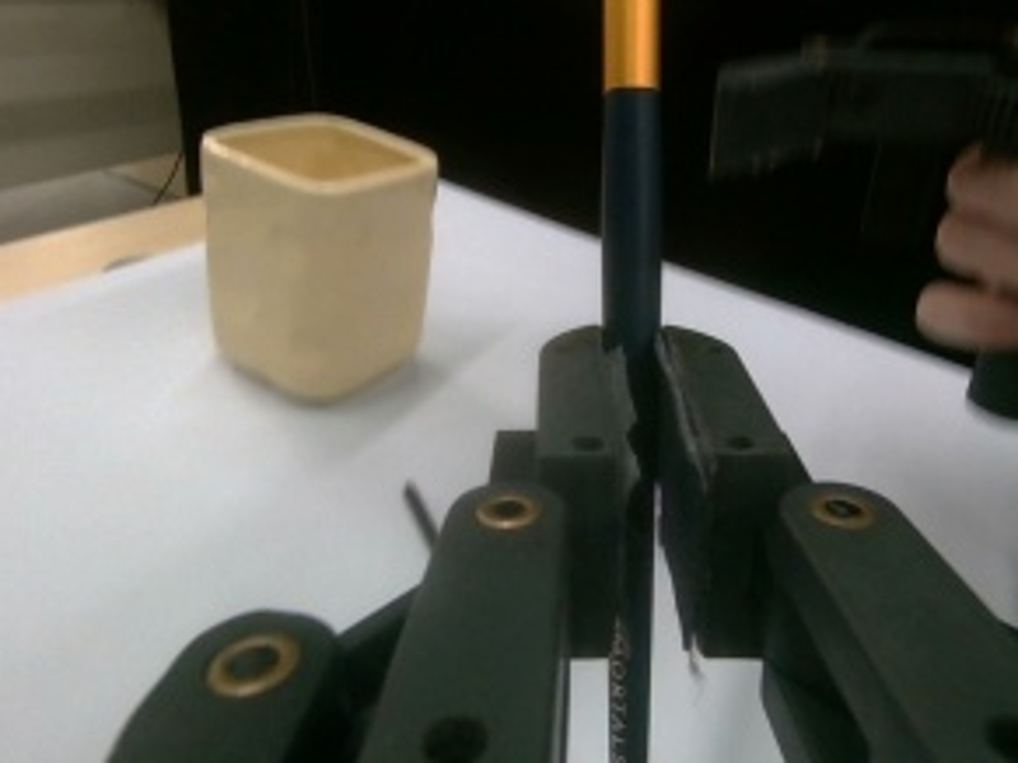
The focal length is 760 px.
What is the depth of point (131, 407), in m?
0.33
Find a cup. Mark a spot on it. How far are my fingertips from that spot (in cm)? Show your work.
Where the fingertips would meet: at (625, 394), depth ≈ 11.4 cm
Cup: at (320, 187), depth ≈ 30.2 cm
Forward = object depth − fingertip depth = 30.2 − 11.4 = 18.8 cm
Right of the fingertips ≈ -10.5 cm
Down from the fingertips ≈ -7.0 cm
Distance = √(forward² + right² + down²) = √(18.8² + (-10.5)² + (-7.0)²) = 22.6 cm
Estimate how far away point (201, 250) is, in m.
0.47
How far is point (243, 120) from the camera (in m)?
1.30
